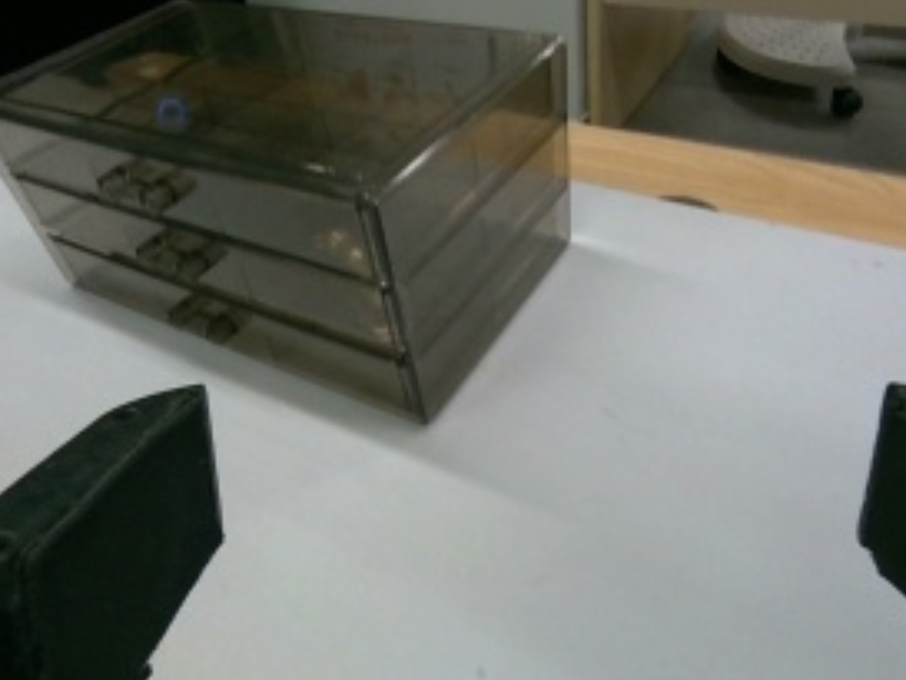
How long is it, the box at column 283, row 174? (in centimetres) Just the number.
=> 26.4
